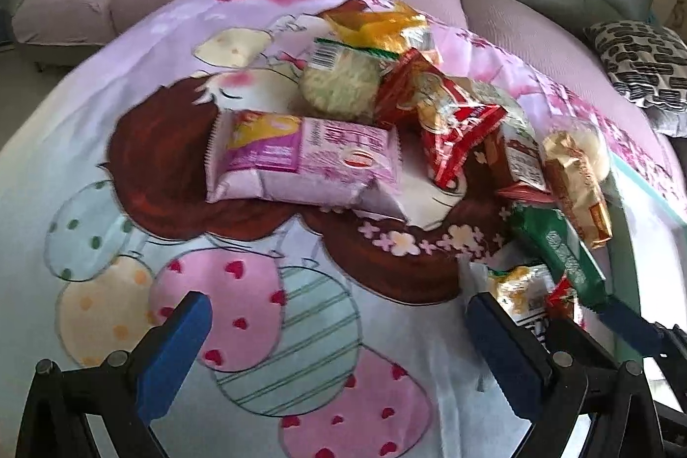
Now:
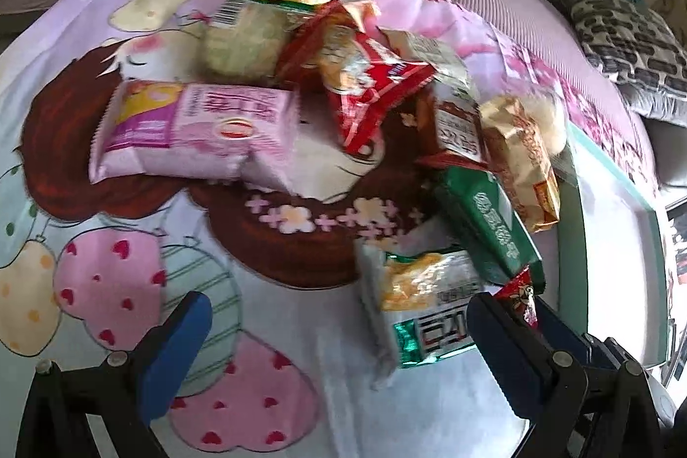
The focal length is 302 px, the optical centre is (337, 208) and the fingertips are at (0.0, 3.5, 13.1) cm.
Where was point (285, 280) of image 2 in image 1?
[398, 298]
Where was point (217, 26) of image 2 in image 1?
[315, 68]
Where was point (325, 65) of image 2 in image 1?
[421, 107]
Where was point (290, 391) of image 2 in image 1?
[406, 400]
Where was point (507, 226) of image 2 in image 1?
[574, 256]
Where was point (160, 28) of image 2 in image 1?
[248, 65]
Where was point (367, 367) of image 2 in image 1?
[470, 375]
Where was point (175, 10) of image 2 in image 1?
[261, 50]
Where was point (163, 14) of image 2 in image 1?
[249, 53]
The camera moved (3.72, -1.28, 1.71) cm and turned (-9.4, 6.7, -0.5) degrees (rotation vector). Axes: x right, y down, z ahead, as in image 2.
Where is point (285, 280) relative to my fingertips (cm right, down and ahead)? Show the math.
Same point in image 1: (398, 298)
Lens distortion: small
With the camera's turn undone = (398, 298) rotated by (9.4, -6.7, 0.5) degrees = (360, 245)
Disparity in x = 360 - 285 = 75 px
Pixels from centre = 360 - 337 = 23 px
Depth = (focal length * move right - pixels from centre * move ahead) / disparity = (302 * 3.72 - 23 * 1.71) / 75 = (1123.44 - 39.33) / 75 = 1084.11 / 75 = 14.5 cm
Right of the camera: about -2.6 cm
Down from the camera: about 3.6 cm
Offset = (right, down, depth) - fingertips = (-2.6, 3.6, 14.5) - (0.0, 3.5, 13.1) = (-2.6, 0.1, 1.4) cm
Is that point where the fingertips would close? maybe
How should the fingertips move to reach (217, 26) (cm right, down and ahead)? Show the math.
Same point in image 1: (315, 68)
Lens distortion: too large to triangulate
Depth: about 14.5 cm
Right of the camera: about -7.1 cm
Down from the camera: about -10.7 cm
Offset = (right, down, depth) - fingertips = (-7.1, -10.7, 14.5) - (0.0, 3.5, 13.1) = (-7.1, -14.2, 1.4) cm
Is that point where the fingertips would close? no
